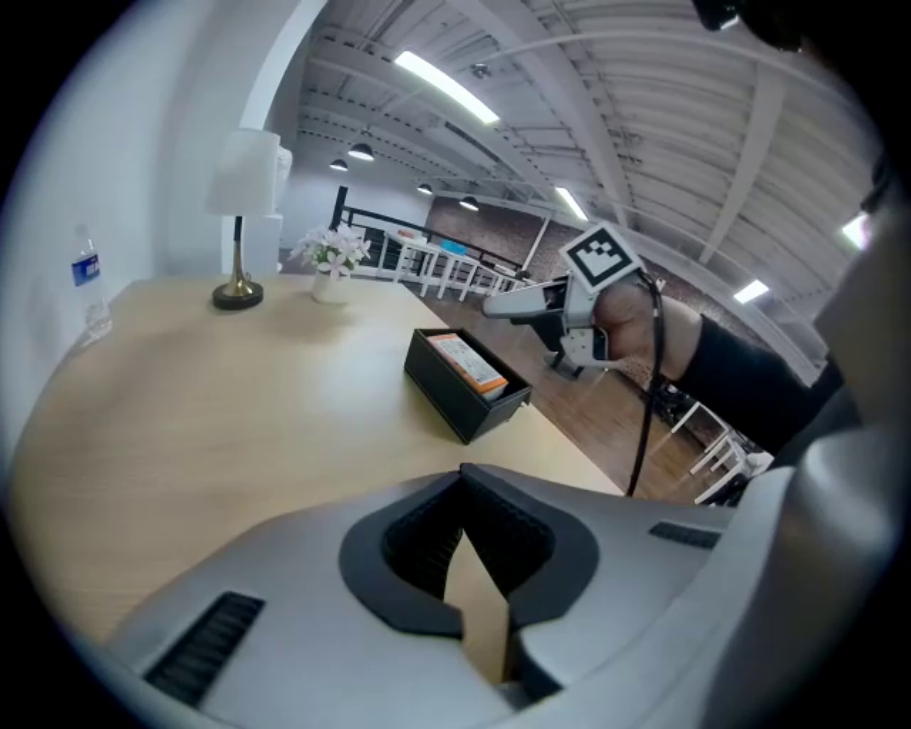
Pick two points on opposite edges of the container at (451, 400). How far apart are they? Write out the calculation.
Real span ≈ 15.3 cm
Edges: (429, 401), (490, 351)
Span in pixels = sqrt((490 - 429)^2 + (401 - 351)^2) = 79 px
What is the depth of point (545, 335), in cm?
26.9
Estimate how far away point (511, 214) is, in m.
4.712
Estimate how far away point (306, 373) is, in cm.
31.6
